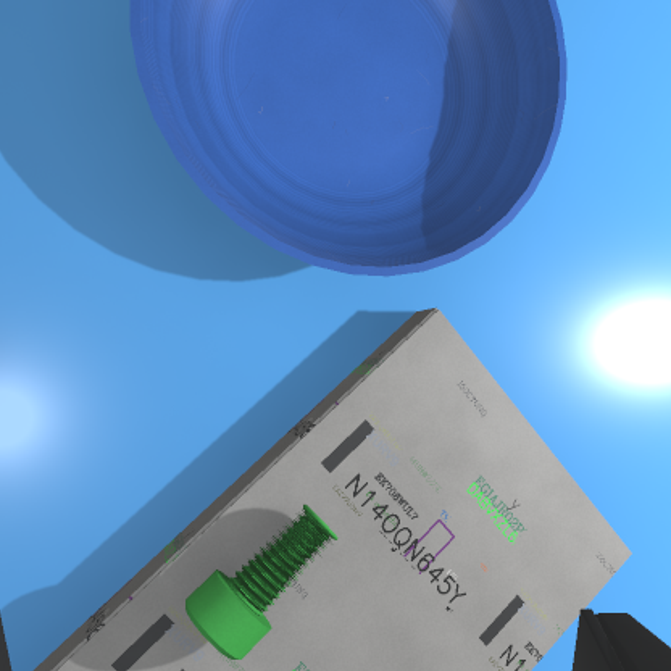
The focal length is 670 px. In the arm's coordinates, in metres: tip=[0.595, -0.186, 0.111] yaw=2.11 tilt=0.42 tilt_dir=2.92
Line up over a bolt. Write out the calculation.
Bolt: pixel (255, 587)
Going straight down, the gripper lands at: (214, 498)
Error right in the picture ≈ 0.009 m
Error up in the picture ≈ -0.020 m
Picture right, in the arm's axes = (cos(yaw), sin(yaw)) = (cos(2.11), sin(2.11)) = (-0.513, 0.858)
Picture up, in the arm's axes = (-sin(yaw), cos(yaw)) = (-0.858, -0.513)
Move = error right * picture right + error up * picture up = 0.009 * (-0.513, 0.858) + (-0.020) * (-0.858, -0.513) = (0.013, 0.018) m
New position = tip + move = (0.595, -0.186) + (0.013, 0.018) = (0.608, -0.168) m
Length of the move = sqrt(0.013^2 + 0.018^2) = 0.022 m
Already lined up (within 0.02 m)? 0.022 >= 0.02, so no
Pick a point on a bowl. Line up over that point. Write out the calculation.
Bowl: pixel (358, 118)
Going straight down, the gripper lands at: (214, 498)
Error right in the picture ≈ 0.051 m
Error up in the picture ≈ 0.136 m
Picture right, in the arm's axes = (cos(yaw), sin(yaw)) = (cos(2.11), sin(2.11)) = (-0.513, 0.858)
Picture up, in the arm's axes = (-sin(yaw), cos(yaw)) = (-0.858, -0.513)
Move = error right * picture right + error up * picture up = 0.051 * (-0.513, 0.858) + 0.136 * (-0.858, -0.513) = (-0.143, -0.026) m
New position = tip + move = (0.595, -0.186) + (-0.143, -0.026) = (0.452, -0.212) m
Length of the move = sqrt((-0.143)^2 + (-0.026)^2) = 0.145 m
Already lined up (within 0.02 m)? 0.145 >= 0.02, so no
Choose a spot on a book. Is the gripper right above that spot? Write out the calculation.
Book: pixel (363, 620)
Going straight down, the gripper lands at: (214, 498)
Error right in the picture ≈ 0.048 m
Error up in the picture ≈ -0.042 m
Picture right, in the arm's axes = (cos(yaw), sin(yaw)) = (cos(2.11), sin(2.11)) = (-0.513, 0.858)
Picture up, in the arm's axes = (-sin(yaw), cos(yaw)) = (-0.858, -0.513)
Move = error right * picture right + error up * picture up = 0.048 * (-0.513, 0.858) + (-0.042) * (-0.858, -0.513) = (0.011, 0.063) m
New position = tip + move = (0.595, -0.186) + (0.011, 0.063) = (0.606, -0.123) m
Length of the move = sqrt(0.011^2 + 0.063^2) = 0.064 m
Lined up (within 0.02 m)? 0.064 >= 0.02, so no
